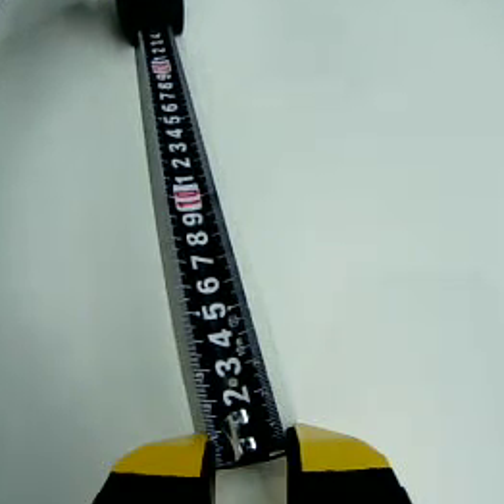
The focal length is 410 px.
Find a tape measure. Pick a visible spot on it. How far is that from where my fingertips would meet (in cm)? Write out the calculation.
Where the fingertips would meet: at (250, 429), depth ≈ 12.5 cm
Tape measure: at (216, 337), depth ≈ 13.5 cm
Ahead = object depth − fingertip depth = 13.5 − 12.5 = 1.0 cm
Right of the fingertips ≈ -1.1 cm
Down from the fingertips ≈ -3.0 cm
Total distance = √(ahead² + right² + down²) = √(1.0² + (-1.1)² + (-3.0)²) = 3.3 cm
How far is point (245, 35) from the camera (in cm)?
24.4
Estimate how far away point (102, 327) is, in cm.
14.7
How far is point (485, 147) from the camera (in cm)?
18.5
